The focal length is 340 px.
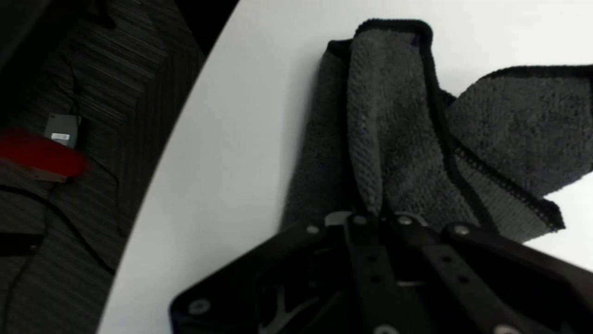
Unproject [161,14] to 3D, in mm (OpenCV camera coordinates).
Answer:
(-445, -499, 1102)

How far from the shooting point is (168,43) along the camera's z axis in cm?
108.1

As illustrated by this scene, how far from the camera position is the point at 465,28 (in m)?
0.217

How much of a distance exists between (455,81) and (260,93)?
0.396ft

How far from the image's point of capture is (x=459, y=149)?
0.559 ft

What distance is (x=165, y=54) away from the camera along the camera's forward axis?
1.073 meters

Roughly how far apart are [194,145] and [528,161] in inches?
7.00

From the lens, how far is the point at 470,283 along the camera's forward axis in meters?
0.087

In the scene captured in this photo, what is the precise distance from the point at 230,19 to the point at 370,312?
205 mm

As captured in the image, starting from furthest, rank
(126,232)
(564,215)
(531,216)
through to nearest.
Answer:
(126,232) > (564,215) > (531,216)

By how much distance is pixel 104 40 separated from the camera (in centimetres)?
108.5

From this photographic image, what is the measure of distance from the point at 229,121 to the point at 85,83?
1.074m

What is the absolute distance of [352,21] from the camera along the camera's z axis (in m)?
0.220

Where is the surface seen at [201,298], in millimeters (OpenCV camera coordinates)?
(-25, 33, 87)

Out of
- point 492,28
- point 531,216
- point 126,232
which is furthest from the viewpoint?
point 126,232

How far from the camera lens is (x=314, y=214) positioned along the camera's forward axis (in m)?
0.173

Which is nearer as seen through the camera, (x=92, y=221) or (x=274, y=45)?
(x=274, y=45)

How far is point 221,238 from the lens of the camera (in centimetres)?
19.3

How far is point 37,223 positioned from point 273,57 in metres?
1.075

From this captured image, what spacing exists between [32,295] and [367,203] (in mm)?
1142

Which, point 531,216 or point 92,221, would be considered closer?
point 531,216

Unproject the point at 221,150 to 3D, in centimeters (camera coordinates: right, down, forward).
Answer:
(-4.6, -1.1, 20.4)

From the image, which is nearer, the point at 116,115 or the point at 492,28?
the point at 492,28
